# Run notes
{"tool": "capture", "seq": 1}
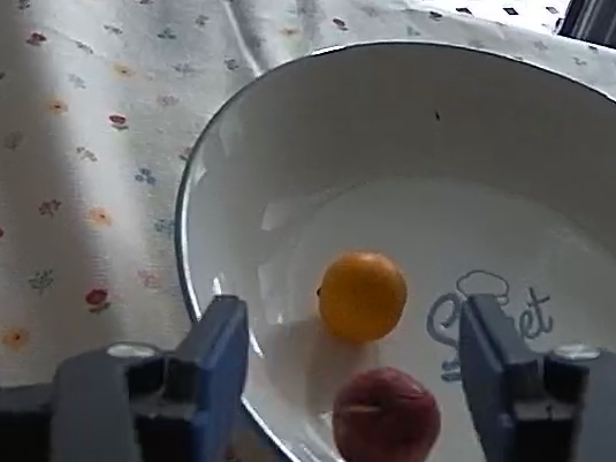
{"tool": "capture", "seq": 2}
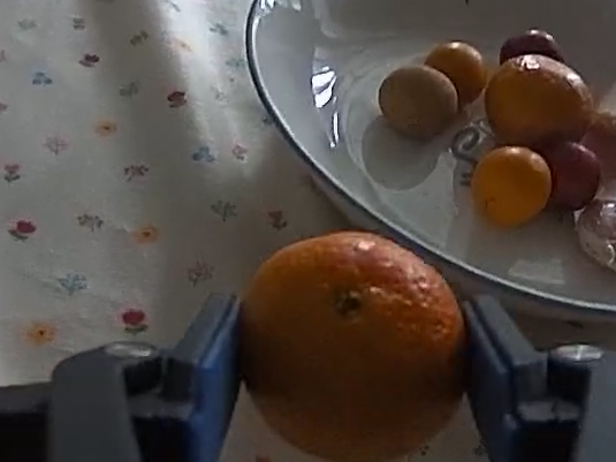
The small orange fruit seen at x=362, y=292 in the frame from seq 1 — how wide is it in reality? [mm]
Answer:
24 mm
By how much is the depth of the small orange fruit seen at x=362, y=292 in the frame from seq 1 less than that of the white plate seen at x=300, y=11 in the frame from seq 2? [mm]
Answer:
74 mm
